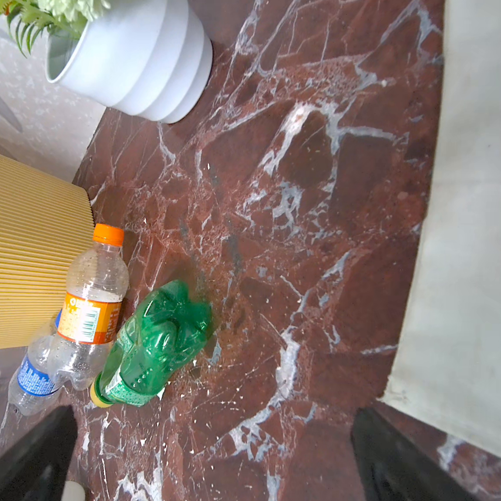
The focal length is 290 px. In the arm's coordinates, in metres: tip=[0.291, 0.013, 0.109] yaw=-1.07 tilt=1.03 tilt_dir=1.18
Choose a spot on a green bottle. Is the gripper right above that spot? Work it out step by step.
Green bottle: at (161, 338)
Spot straight below the gripper: (337, 385)
Gap right in the image ≈ -0.094 m
Gap up in the image ≈ 0.024 m
Image right, in the arm's axes = (cos(yaw), sin(yaw)) = (cos(-1.07), sin(-1.07)) = (0.480, -0.877)
Image up, in the arm's axes = (-sin(yaw), cos(yaw)) = (0.877, 0.480)
Move = gap right × image right + gap up × image up = -0.094 × (0.480, -0.877) + 0.024 × (0.877, 0.480) = (-0.024, 0.094) m
New position = tip + move = (0.291, 0.013) + (-0.024, 0.094) = (0.267, 0.107) m
Distance to move = √((-0.024)² + 0.094²) = 0.097 m
Lined up (within 0.02 m)? 0.097 ≥ 0.02, so no
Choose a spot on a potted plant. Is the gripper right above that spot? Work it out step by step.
Potted plant: at (129, 48)
Spot straight below the gripper: (337, 385)
Gap right in the image ≈ -0.093 m
Gap up in the image ≈ 0.222 m
Image right, in the arm's axes = (cos(yaw), sin(yaw)) = (cos(-1.07), sin(-1.07)) = (0.480, -0.877)
Image up, in the arm's axes = (-sin(yaw), cos(yaw)) = (0.877, 0.480)
Move = gap right × image right + gap up × image up = -0.093 × (0.480, -0.877) + 0.222 × (0.877, 0.480) = (0.150, 0.188) m
New position = tip + move = (0.291, 0.013) + (0.150, 0.188) = (0.441, 0.201) m
Distance to move = √(0.150² + 0.188²) = 0.241 m
Lined up (within 0.02 m)? 0.241 ≥ 0.02, so no
